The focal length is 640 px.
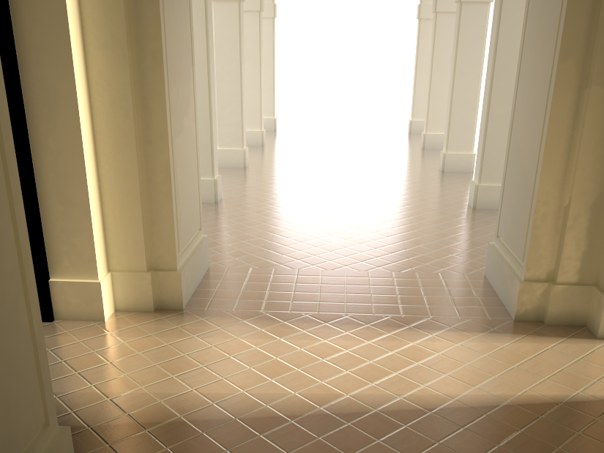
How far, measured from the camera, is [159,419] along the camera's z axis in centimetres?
467

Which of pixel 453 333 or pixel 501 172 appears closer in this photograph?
pixel 453 333

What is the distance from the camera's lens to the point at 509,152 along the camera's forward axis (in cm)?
749

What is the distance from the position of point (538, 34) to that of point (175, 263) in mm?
4323

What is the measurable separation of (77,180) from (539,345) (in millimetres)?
4668

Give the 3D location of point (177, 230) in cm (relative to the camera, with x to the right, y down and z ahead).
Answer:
(-131, 4, 682)

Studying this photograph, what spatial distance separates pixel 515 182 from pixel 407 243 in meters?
2.52

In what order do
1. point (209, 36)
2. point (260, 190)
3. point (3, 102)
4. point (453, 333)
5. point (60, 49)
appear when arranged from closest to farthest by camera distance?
point (3, 102) → point (60, 49) → point (453, 333) → point (209, 36) → point (260, 190)

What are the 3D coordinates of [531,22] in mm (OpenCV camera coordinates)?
(2363, -2070, 6999)

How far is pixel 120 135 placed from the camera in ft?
20.8

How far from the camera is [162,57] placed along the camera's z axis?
20.5 ft

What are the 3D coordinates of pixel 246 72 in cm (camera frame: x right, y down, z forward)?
(-157, -426, 1888)

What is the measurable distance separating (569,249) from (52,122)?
508 centimetres

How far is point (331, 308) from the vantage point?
6.91 meters

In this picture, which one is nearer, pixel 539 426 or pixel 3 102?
pixel 3 102

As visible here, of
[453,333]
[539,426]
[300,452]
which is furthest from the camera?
[453,333]

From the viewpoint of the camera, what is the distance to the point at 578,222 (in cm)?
632

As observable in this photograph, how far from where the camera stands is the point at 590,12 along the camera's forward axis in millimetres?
5962

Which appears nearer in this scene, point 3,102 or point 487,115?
point 3,102

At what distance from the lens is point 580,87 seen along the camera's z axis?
20.1 ft

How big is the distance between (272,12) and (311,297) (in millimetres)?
16776

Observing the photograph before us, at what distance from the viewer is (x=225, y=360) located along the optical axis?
18.6ft

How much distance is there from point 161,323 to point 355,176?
883 cm
